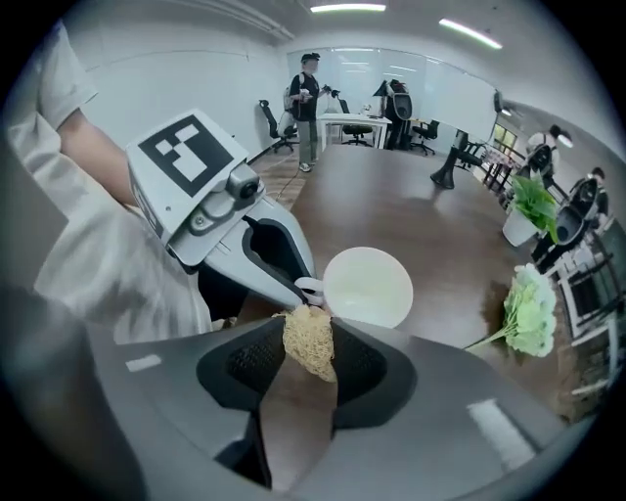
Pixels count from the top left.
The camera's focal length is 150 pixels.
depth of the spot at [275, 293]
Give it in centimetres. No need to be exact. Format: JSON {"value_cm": 12}
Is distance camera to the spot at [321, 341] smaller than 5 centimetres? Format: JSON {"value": false}
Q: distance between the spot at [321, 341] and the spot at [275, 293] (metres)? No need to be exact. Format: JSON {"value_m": 0.06}
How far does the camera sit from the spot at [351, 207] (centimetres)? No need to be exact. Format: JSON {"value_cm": 33}
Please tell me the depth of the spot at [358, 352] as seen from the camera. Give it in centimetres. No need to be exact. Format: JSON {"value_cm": 6}
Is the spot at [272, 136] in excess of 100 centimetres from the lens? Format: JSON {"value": true}
